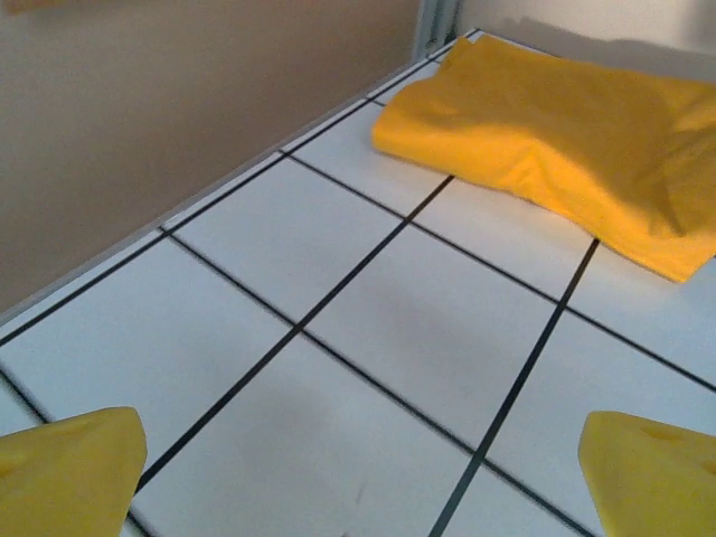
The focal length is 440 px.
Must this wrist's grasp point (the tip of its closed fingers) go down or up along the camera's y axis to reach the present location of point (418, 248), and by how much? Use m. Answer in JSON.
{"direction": "up", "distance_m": 0.047}

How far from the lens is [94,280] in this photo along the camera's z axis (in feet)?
0.748

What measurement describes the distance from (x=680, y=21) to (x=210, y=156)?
0.415 m

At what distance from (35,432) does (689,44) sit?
1.706 feet

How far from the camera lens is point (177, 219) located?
10.24 inches

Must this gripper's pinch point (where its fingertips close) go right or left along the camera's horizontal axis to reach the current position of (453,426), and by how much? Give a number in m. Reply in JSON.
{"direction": "right", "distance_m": 0.041}

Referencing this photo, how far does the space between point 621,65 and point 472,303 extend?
1.137ft

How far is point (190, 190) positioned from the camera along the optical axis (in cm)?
32.1

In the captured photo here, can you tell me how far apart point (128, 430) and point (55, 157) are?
208 millimetres

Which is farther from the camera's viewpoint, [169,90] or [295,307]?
[169,90]

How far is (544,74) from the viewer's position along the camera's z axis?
347 mm

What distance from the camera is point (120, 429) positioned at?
0.086 metres

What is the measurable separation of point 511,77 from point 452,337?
9.25 inches

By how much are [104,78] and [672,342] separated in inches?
13.06

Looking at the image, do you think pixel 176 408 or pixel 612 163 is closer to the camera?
pixel 176 408

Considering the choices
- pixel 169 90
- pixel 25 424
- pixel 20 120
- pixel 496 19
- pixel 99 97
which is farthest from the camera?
pixel 496 19

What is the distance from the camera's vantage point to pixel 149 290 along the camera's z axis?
0.227 metres

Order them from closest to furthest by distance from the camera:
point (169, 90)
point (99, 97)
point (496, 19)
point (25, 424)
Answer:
point (25, 424) → point (99, 97) → point (169, 90) → point (496, 19)

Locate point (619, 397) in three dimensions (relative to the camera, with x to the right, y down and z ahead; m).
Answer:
(0.123, 0.059, 0.204)

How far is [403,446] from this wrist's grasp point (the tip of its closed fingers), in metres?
0.100

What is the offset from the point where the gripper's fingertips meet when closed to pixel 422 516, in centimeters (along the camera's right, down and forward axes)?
(2.4, 5.9, 7.4)

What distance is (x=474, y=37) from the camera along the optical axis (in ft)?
1.482

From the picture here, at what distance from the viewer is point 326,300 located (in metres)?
0.229

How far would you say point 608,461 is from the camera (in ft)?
0.279

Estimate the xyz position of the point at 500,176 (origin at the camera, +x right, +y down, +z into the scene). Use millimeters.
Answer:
(89, -58, 271)

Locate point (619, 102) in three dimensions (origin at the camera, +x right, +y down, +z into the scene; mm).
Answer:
(193, -123, 320)

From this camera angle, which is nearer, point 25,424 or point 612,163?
point 25,424
